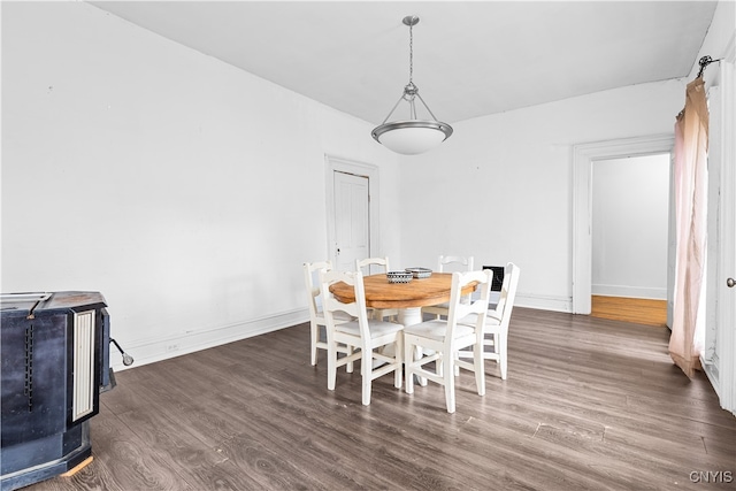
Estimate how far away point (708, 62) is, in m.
2.682
